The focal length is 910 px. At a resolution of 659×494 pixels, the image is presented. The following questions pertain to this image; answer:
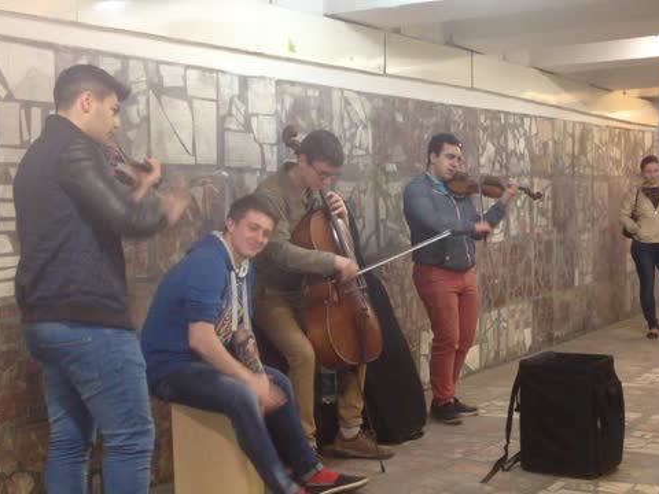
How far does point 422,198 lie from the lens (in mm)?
4949

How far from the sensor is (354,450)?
14.5 feet

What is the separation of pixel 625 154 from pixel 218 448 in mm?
7278

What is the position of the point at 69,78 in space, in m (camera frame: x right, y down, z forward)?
(-0.87, -0.56, 3.06)

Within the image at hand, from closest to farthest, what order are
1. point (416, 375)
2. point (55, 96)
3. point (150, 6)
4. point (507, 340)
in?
point (55, 96), point (150, 6), point (416, 375), point (507, 340)

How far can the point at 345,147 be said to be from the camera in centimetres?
517

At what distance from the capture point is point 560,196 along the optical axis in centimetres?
790

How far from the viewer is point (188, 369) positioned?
3.31 meters

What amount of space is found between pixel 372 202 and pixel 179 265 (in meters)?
2.24

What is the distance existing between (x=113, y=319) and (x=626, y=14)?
4.11m

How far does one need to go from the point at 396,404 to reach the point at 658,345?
3.68 metres

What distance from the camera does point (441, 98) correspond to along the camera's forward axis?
6152 mm

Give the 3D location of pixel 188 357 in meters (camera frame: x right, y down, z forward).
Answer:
(-0.52, 0.41, 3.37)

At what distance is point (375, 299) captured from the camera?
465 cm

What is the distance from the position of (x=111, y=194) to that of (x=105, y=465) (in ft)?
2.99

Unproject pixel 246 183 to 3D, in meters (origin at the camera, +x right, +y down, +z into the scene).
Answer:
(-0.41, -0.31, 4.46)

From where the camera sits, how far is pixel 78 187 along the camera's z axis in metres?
2.93

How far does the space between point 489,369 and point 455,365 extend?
1.50 meters

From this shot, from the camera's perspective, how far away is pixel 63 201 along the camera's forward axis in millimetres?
2962

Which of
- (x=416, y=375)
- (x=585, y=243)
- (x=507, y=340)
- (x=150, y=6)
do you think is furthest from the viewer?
(x=585, y=243)

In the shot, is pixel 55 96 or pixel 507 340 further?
pixel 507 340

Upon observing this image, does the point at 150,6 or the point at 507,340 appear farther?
the point at 507,340

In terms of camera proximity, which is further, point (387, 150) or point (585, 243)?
point (585, 243)
